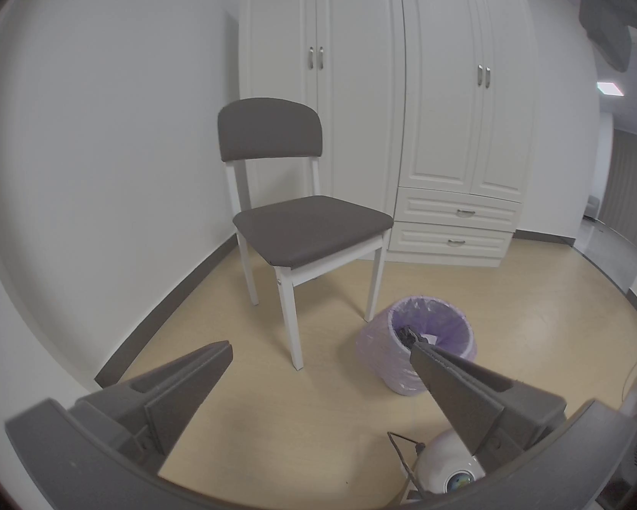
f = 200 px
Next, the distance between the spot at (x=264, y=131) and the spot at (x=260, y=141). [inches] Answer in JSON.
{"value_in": 1.5}
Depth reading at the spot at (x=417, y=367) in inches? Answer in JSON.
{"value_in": 3.1}
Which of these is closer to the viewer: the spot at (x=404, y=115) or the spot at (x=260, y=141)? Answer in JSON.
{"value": "spot at (x=260, y=141)"}
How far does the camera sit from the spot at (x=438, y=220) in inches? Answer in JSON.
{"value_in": 37.3}
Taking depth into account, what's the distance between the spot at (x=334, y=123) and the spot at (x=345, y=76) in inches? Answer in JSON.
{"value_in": 9.0}
